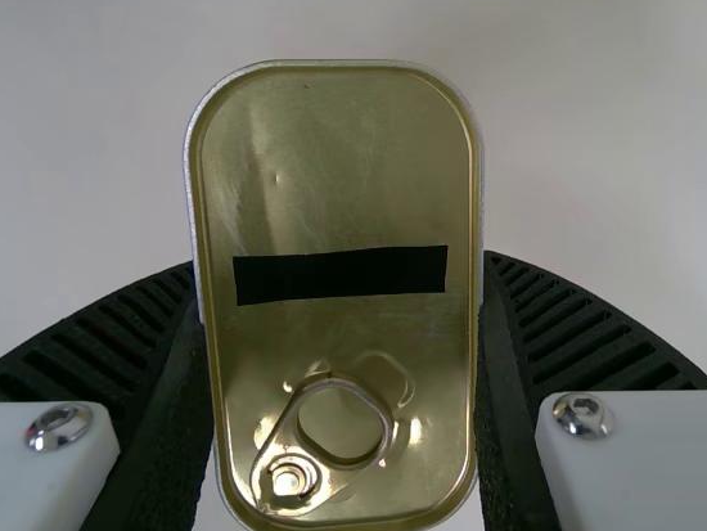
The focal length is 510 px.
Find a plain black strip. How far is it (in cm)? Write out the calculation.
Location: (377, 270)
Edge pixels: (235, 281), (444, 268)
Apparent size = sqrt((444 - 235)^2 + (281 - 268)^2) = 209 px
Actual size: about 4.0 cm
Depth = focal length * actual size / apparent size = 510 * 4.0 / 209 = 9.8 cm
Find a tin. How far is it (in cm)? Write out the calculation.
Location: (333, 171)
Edge pixels: (198, 300), (480, 300)
Apparent size = 480 - 198 = 282 px
Actual size: about 5.4 cm
Depth = focal length * actual size / apparent size = 510 * 5.4 / 282 = 9.8 cm
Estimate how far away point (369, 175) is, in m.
0.10
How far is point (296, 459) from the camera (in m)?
0.10
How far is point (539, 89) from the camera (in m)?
0.25
